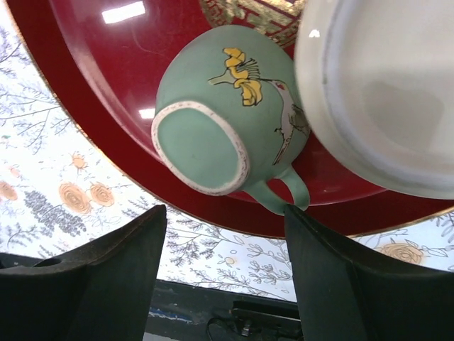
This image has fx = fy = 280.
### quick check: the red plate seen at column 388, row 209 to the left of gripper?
no

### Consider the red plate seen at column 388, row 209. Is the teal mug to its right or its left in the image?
left

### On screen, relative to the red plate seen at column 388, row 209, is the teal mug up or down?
up

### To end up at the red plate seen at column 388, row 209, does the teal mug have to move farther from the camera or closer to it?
farther

